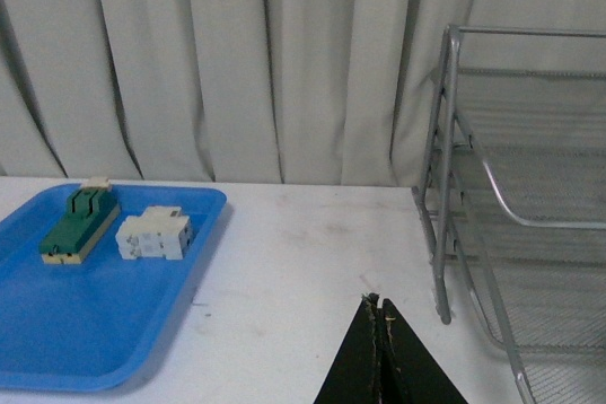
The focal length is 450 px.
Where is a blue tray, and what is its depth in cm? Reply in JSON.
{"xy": [36, 315], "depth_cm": 46.3}
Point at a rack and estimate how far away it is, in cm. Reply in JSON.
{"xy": [448, 175], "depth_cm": 44.4}
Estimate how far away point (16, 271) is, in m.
0.520
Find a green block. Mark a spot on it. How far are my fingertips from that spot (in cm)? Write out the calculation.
Where the fingertips would meet: at (368, 297), depth: about 10.2 cm
Green block: at (79, 231), depth: about 52.9 cm
Ahead = object depth - fingertip depth = 52.9 - 10.2 = 42.7 cm
Right of the fingertips: about -30.4 cm
Down from the fingertips: about 1.3 cm
Total distance = sqrt(ahead^2 + right^2 + down^2) = sqrt(42.7^2 + (-30.4)^2 + 1.3^2) = 52.4 cm
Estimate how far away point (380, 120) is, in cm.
62.6
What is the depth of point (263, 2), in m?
0.554
